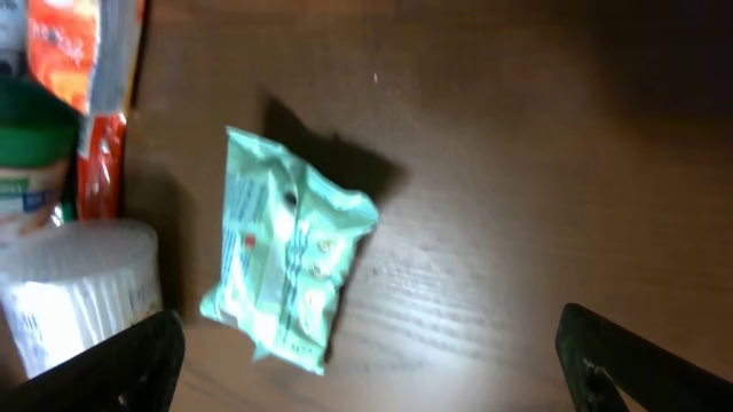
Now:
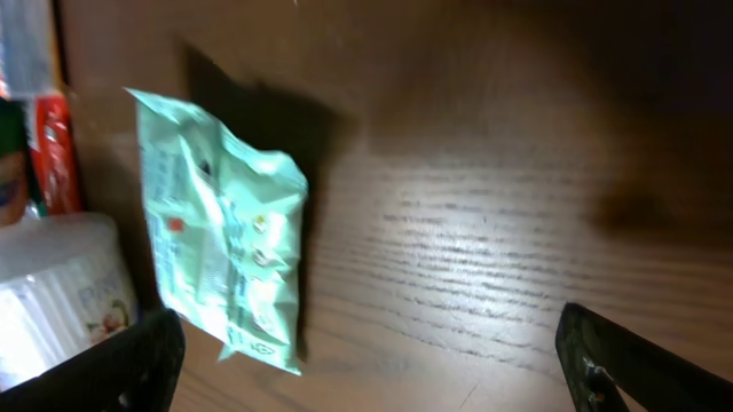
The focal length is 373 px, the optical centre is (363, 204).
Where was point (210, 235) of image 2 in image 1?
[273, 251]
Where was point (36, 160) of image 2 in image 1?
[81, 168]
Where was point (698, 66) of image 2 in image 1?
[645, 171]
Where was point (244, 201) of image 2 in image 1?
[321, 227]
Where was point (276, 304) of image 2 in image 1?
[324, 312]
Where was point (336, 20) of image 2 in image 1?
[407, 100]
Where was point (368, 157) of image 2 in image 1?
[415, 201]
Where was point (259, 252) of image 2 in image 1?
[316, 268]
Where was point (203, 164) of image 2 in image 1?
[287, 194]
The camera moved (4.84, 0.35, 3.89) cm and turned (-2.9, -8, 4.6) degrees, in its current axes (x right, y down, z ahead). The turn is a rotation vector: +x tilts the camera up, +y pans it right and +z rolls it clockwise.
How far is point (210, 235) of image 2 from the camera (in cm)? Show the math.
Match in image 1: (273, 251)
Lens distortion: small
Corrected for the turn = (273, 251) rotated by (2.9, 8, -4.6) degrees = (330, 236)
Disparity in x = 330 - 210 = 120 px
Pixels from centre = 330 - 363 = -33 px
Depth = (focal length * move right - pixels from centre * move ahead) / disparity = (373 * 4.84 - (-33) * 3.89) / 120 = (1805.32 - (-128.37)) / 120 = 1933.69 / 120 = 16.1 cm
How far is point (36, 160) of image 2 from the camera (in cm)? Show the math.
Match in image 1: (81, 168)
Lens distortion: small
Corrected for the turn = (81, 168) rotated by (2.9, 8, -4.6) degrees = (152, 172)
Disparity in x = 152 - 36 = 116 px
Pixels from centre = 152 - 363 = -211 px
Depth = (focal length * move right - pixels from centre * move ahead) / disparity = (373 * 4.84 - (-211) * 3.89) / 116 = (1805.32 - (-820.79)) / 116 = 2626.11 / 116 = 22.6 cm
